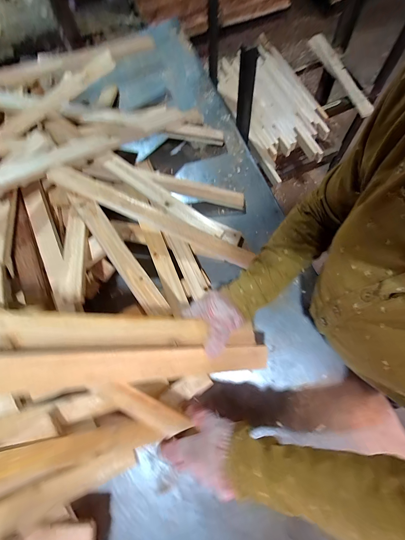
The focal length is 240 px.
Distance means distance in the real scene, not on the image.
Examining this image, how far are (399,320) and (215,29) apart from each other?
1.048 meters

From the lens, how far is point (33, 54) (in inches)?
34.98

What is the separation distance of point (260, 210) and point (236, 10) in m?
1.826

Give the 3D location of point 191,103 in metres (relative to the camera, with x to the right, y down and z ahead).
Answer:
(-0.033, -0.508, 0.752)

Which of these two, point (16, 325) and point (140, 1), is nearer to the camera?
point (16, 325)

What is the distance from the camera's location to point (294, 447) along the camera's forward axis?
0.991 feet

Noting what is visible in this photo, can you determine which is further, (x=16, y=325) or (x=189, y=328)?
(x=189, y=328)

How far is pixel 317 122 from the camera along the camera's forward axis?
0.946 metres

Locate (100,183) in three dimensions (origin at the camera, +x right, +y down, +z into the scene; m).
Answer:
(-0.210, -0.179, 0.510)

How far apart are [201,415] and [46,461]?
245mm

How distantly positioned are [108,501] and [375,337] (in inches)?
22.42

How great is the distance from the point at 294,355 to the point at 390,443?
221 millimetres

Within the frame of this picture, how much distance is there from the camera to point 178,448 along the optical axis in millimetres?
337

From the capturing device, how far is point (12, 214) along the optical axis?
497 mm

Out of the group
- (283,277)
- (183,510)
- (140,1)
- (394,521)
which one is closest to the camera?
(394,521)

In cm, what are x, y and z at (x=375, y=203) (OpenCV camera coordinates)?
(16.2, -6.2, 22.4)

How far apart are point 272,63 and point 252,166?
724 millimetres

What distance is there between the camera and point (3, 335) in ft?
0.869

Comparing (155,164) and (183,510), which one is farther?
(155,164)

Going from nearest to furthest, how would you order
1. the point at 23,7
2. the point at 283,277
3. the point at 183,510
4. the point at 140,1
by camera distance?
the point at 283,277
the point at 183,510
the point at 23,7
the point at 140,1

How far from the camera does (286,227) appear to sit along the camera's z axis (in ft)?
1.296

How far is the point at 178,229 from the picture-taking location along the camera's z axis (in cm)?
52.5

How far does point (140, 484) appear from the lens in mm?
464
